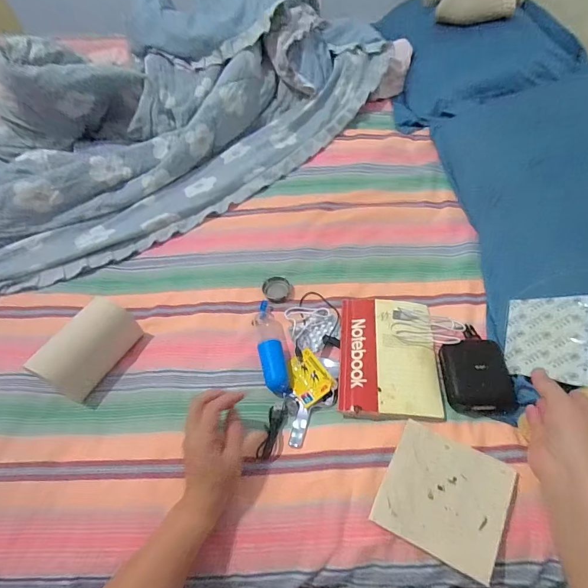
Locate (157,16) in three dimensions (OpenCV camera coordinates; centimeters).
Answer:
(-29.5, -61.3, 93.0)

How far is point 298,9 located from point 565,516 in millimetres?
1096

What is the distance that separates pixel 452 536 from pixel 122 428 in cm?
44.0

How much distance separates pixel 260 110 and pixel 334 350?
26.08 inches

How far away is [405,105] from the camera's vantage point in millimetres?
961

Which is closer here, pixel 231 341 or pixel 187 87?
pixel 231 341

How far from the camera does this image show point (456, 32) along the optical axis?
1.015 m

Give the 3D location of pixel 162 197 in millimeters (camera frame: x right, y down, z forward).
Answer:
(-256, -187, 790)

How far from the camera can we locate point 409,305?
571 mm

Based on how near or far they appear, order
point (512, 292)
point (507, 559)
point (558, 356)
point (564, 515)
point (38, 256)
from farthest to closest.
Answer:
point (38, 256)
point (512, 292)
point (558, 356)
point (507, 559)
point (564, 515)

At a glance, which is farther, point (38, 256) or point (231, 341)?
point (38, 256)

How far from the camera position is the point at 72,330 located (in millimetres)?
520

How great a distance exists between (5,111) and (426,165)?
2.780ft

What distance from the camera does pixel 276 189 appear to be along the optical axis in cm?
80.1

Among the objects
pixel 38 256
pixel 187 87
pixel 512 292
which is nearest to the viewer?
pixel 512 292

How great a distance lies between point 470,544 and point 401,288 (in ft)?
1.256

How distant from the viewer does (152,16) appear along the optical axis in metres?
0.934

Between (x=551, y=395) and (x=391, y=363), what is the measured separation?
0.206m

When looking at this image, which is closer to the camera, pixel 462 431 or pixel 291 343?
pixel 462 431

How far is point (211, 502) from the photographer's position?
0.371 meters

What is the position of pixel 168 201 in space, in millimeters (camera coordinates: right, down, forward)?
(-241, -176, 777)

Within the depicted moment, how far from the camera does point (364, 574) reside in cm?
37.0

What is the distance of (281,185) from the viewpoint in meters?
0.804
